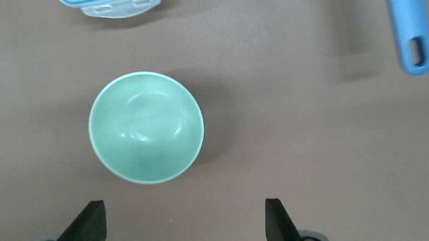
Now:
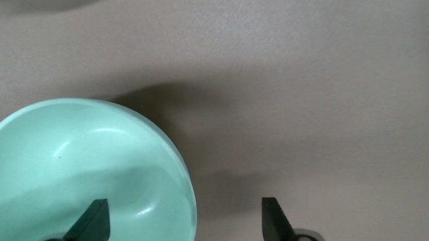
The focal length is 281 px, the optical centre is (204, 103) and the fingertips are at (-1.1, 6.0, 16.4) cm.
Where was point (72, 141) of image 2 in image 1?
[138, 96]
